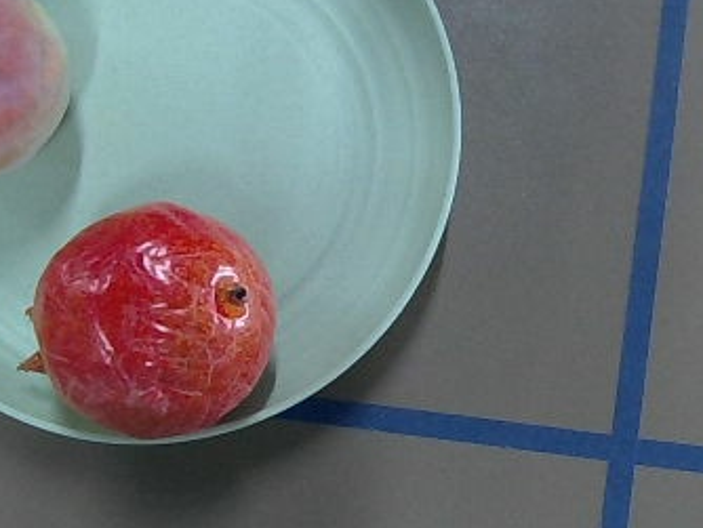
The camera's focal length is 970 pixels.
Given the mint green plate at pixel <266, 83> and the red fruit at pixel <152, 314>, return the one farther from the camera. The mint green plate
Jaw opening for the red fruit at pixel <152, 314>? 78 mm
